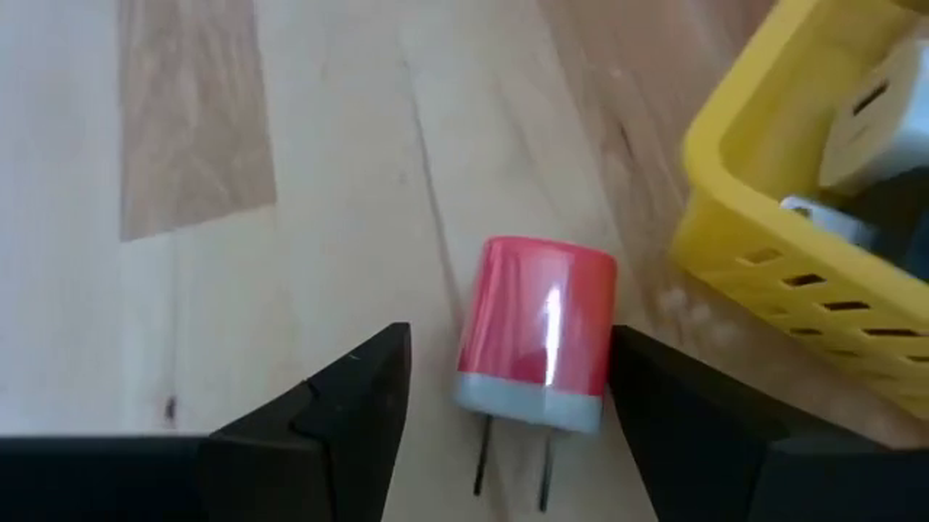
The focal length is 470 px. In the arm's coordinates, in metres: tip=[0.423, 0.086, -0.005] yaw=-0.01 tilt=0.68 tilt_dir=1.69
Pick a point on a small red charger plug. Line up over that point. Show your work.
Small red charger plug: at (537, 334)
Where the gripper would land: (511, 344)
Error right in the image ~ 0.005 m
Error up in the image ~ 0.000 m
Image right, in the arm's axes = (cos(yaw), sin(yaw)) = (cos(-0.01), sin(-0.01)) = (1.000, -0.010)
Image up, in the arm's axes = (-sin(yaw), cos(yaw)) = (0.010, 1.000)
Move = error right * image right + error up * image up = 0.005 * (1.000, -0.010) + 0.000 * (0.010, 1.000) = (0.005, 0.000) m
Target = tip + move = (0.423, 0.086) + (0.005, 0.000) = (0.428, 0.086) m
Length of the move = sqrt(0.005**2 + 0.000**2) = 0.005 m
Already lined up (within 0.02 m)? 0.005 < 0.02, so yes
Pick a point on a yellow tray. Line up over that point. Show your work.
Yellow tray: at (786, 218)
Where the gripper would land: (511, 344)
Error right in the image ~ 0.037 m
Error up in the image ~ 0.010 m
Image right, in the arm's axes = (cos(yaw), sin(yaw)) = (cos(-0.01), sin(-0.01)) = (1.000, -0.010)
Image up, in the arm's axes = (-sin(yaw), cos(yaw)) = (0.010, 1.000)
Move = error right * image right + error up * image up = 0.037 * (1.000, -0.010) + 0.010 * (0.010, 1.000) = (0.037, 0.010) m
Target = tip + move = (0.423, 0.086) + (0.037, 0.010) = (0.460, 0.096) m
Length of the move = sqrt(0.037**2 + 0.010**2) = 0.038 m
Already lined up (within 0.02 m)? 0.038 >= 0.02, so no
